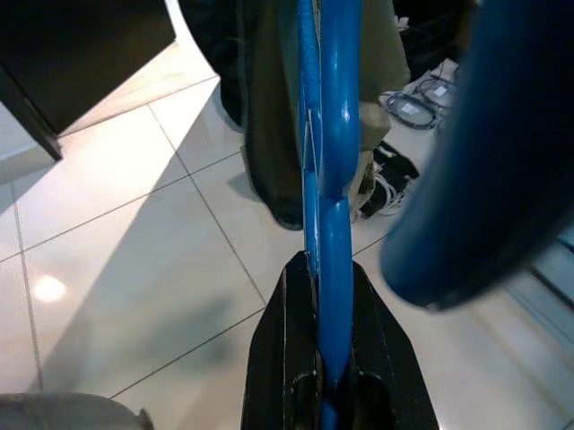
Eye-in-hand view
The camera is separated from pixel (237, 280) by 36 inches.
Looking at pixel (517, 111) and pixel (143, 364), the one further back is pixel (143, 364).
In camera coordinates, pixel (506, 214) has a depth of 3 inches.
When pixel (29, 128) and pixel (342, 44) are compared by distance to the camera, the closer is pixel (342, 44).
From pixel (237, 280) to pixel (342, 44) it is 35 inches.
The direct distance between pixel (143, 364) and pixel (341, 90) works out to 36 inches.
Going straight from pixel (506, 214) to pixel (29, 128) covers 52 inches.
